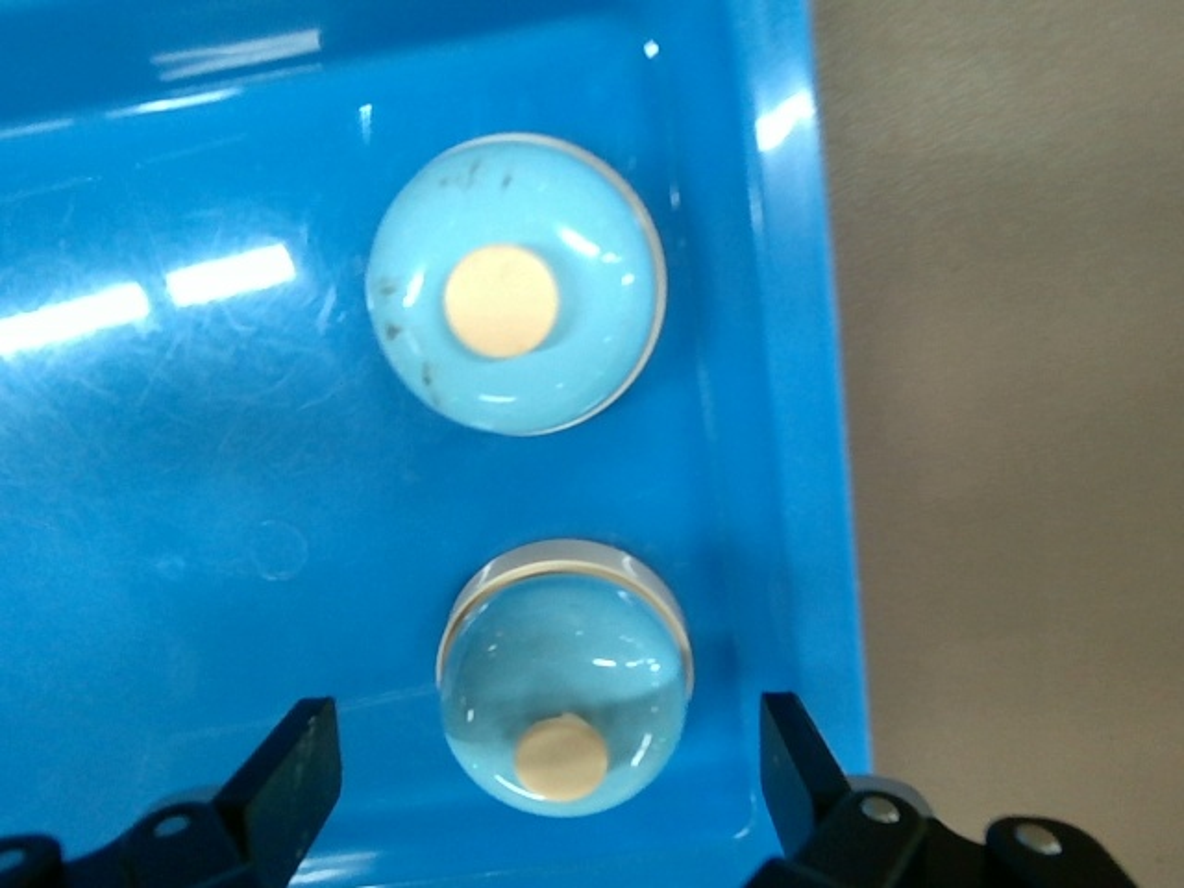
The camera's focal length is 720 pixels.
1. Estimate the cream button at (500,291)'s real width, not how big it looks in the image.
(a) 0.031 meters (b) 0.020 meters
b
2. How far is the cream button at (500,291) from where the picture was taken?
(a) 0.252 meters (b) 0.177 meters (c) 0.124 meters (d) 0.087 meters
c
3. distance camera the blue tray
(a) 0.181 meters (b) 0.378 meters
a
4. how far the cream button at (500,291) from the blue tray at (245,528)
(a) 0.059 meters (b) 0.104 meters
b
